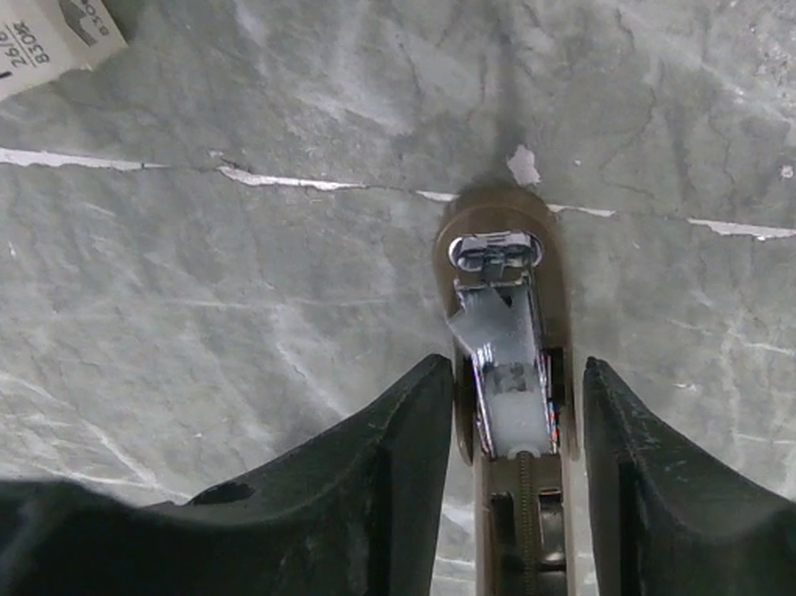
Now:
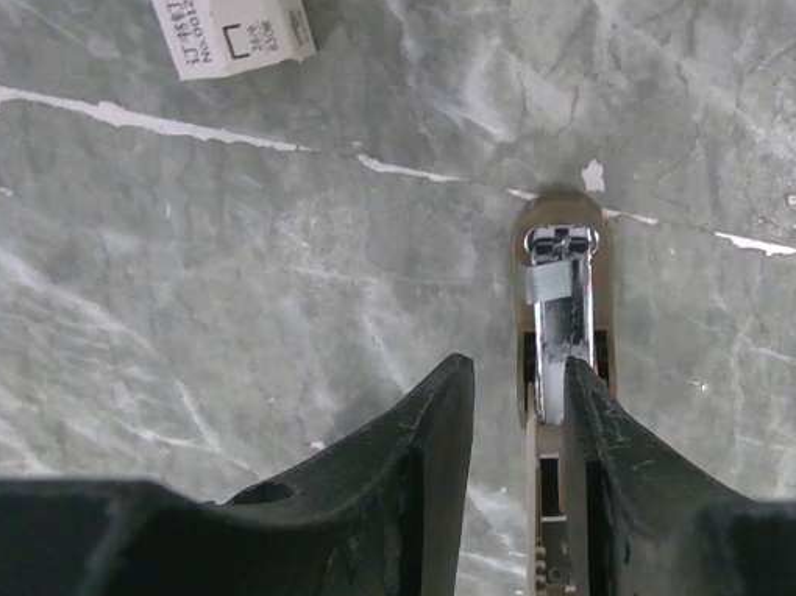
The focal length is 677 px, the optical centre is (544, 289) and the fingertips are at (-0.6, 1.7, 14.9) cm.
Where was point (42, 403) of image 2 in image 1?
out of view
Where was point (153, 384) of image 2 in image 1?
[64, 429]
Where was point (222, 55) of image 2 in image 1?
out of view
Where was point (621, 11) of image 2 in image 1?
out of view
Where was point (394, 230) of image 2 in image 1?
[287, 250]
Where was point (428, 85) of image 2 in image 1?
[286, 71]
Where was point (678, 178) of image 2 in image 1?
[633, 159]
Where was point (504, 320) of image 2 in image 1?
[442, 337]
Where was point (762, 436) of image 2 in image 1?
[764, 432]
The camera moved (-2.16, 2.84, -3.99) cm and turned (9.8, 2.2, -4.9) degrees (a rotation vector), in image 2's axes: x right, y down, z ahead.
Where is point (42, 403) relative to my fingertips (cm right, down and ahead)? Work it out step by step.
Same point in image 1: out of view, so can't triangulate
Depth by eye ≈ 21.9 cm
Right of the camera ≈ -16.5 cm
Down from the camera ≈ 3.7 cm
From the fingertips = (right, down, depth) - fingertips = (-16.5, 3.7, 21.9) - (-0.6, 1.7, 14.9) = (-15.9, 2.0, 7.0) cm
Between the fingers? no
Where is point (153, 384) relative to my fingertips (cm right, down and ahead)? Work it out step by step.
Same point in image 1: (64, 429)
Lens distortion: small
Corrected for the turn = (64, 429) rotated by (-9.8, -2.2, 4.9) degrees = (-17, 514)
Shift in x = -17 - 153 = -170 px
Pixels from centre = -17 - 544 = -561 px
Depth = (focal length · move right - pixels from centre · move ahead) / shift = (677 · (-2.16) - (-561) · (-3.99)) / (-170) = (-1462.32 - 2238.39) / (-170) = -3700.71 / (-170) = 21.8 cm
Right of the camera = (x - centre x) · depth / focal length = (153 - 544) · 21.8 / 677 = -12.6 cm
Down from the camera = (y - centre y) · depth / focal length = (384 - 289) · 21.8 / 677 = 3.1 cm
From the fingertips = (right, down, depth) - fingertips = (-12.6, 3.1, 21.8) - (-0.6, 1.7, 14.9) = (-12.0, 1.4, 6.9) cm
Between the fingers? no
